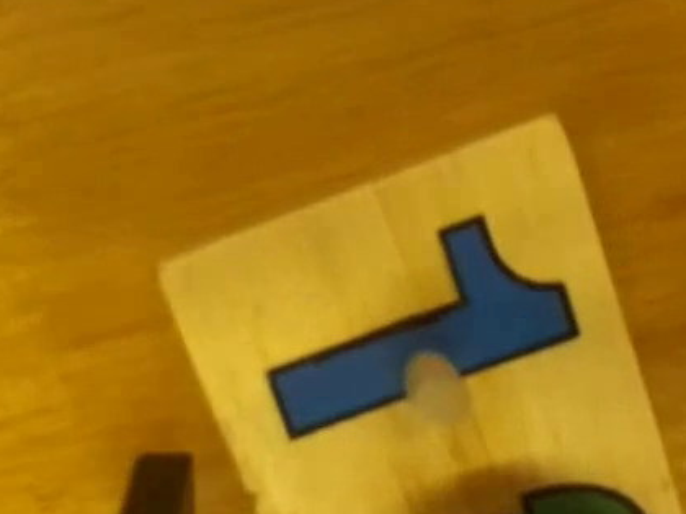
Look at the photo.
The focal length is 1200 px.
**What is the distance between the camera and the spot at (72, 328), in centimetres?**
Approximately 15.9cm.

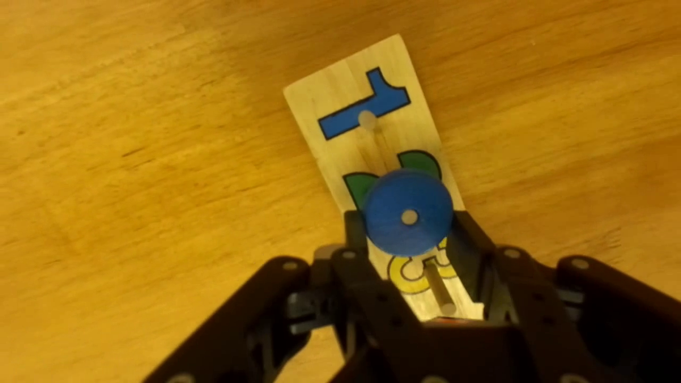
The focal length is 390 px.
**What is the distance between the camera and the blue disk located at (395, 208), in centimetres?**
Approximately 16.2cm.

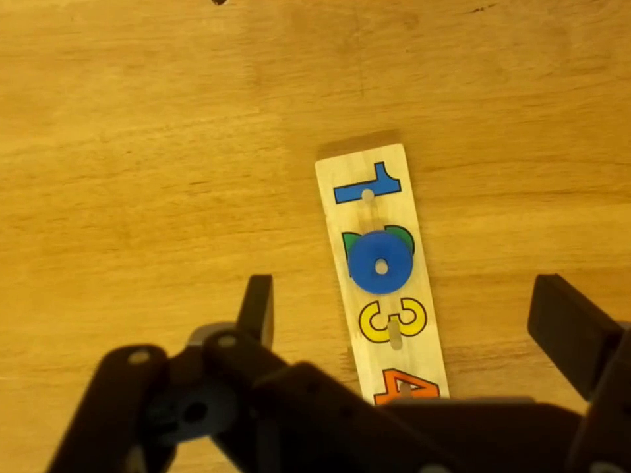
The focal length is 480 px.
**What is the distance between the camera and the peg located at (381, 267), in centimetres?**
Approximately 28.7cm.

